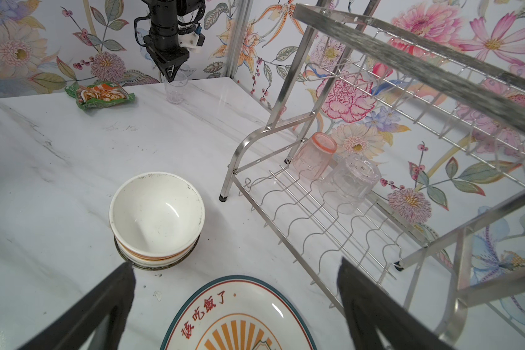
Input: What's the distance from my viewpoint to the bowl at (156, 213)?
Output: 12.2 in
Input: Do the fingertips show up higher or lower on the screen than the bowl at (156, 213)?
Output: Lower
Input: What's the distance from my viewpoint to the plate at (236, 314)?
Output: 11.3 in
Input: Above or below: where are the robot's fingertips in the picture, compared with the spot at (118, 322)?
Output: Above
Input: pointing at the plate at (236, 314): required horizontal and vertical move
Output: Right by 0.2 in, down by 8.9 in
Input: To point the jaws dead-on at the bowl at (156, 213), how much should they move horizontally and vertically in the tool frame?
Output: Left by 4.4 in, down by 4.9 in
